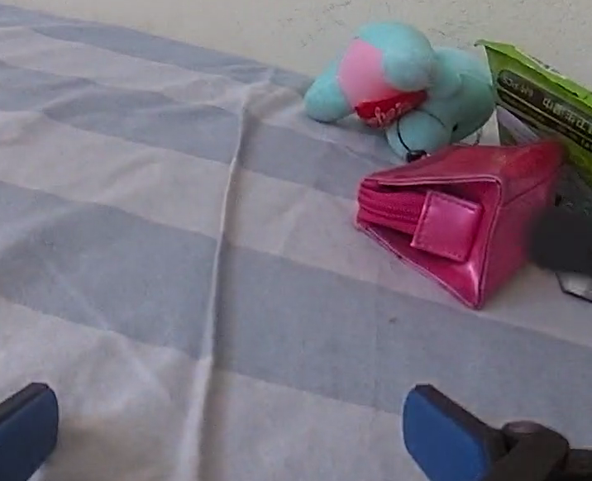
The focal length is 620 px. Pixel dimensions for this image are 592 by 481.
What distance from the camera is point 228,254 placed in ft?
0.742

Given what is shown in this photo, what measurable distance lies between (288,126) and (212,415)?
205 millimetres

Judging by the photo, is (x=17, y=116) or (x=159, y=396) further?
(x=17, y=116)

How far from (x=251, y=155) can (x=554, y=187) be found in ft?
0.491

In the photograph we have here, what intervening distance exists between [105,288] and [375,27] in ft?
0.674

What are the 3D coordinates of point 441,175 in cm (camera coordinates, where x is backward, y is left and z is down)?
(-24.0, -5.8, -2.6)

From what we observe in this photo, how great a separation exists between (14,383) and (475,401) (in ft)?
0.476

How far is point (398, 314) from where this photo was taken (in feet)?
0.735

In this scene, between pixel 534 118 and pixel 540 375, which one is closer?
pixel 540 375

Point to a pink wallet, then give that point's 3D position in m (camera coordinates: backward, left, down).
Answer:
(459, 222), at (-0.233, -0.063, -0.007)

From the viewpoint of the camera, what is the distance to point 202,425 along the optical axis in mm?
161

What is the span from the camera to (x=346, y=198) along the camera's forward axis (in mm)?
285

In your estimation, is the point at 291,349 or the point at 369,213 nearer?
the point at 291,349

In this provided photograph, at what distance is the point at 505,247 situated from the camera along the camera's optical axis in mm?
241

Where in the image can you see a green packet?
(558,115)

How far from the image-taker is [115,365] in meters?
0.169

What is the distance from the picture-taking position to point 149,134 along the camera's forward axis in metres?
0.289

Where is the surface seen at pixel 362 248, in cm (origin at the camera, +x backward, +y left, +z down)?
(-25.4, -2.7, 0.3)

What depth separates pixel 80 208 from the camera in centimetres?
22.5

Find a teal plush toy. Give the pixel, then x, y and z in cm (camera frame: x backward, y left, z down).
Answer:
(401, 82), at (-30.6, -5.5, -8.1)
